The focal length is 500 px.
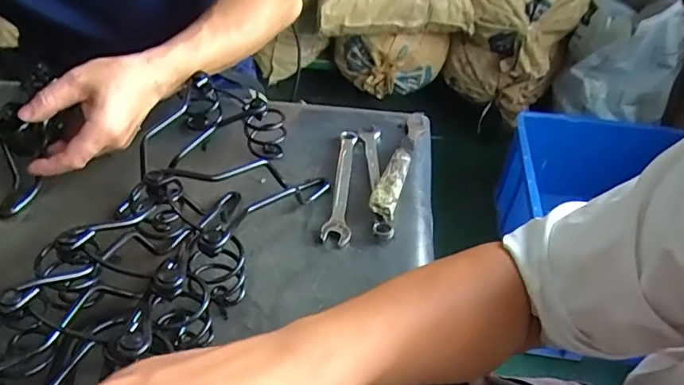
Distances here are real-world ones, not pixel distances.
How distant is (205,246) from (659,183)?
309 millimetres

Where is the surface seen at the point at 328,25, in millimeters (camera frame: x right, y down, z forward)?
(-38, -486, 1451)

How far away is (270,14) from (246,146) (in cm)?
16.9

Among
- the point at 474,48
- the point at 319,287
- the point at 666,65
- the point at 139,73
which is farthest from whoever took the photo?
the point at 474,48

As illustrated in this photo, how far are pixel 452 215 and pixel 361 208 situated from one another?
1261mm

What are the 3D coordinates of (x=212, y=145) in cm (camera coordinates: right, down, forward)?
(-14.3, -5.2, 55.4)

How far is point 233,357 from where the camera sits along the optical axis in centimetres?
22.9

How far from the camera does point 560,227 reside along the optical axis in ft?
1.204

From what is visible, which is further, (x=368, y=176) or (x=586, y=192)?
(x=586, y=192)

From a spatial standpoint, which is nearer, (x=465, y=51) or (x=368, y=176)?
(x=368, y=176)

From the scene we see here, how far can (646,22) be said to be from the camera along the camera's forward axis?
1174 millimetres

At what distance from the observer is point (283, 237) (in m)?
0.466

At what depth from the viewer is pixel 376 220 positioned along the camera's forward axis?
0.468m

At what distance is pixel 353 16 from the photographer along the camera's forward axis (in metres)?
1.432

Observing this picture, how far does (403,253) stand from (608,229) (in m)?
0.171

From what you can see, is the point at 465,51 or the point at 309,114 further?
the point at 465,51

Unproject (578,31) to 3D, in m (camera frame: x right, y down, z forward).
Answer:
(0.673, -0.458, 1.423)

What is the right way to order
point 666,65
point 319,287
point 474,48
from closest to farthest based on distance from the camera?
1. point 319,287
2. point 666,65
3. point 474,48

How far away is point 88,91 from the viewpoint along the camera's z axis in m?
0.460

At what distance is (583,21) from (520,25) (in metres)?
0.207

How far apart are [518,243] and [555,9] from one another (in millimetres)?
1207

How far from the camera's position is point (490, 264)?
0.368m

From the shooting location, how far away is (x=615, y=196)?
14.41 inches
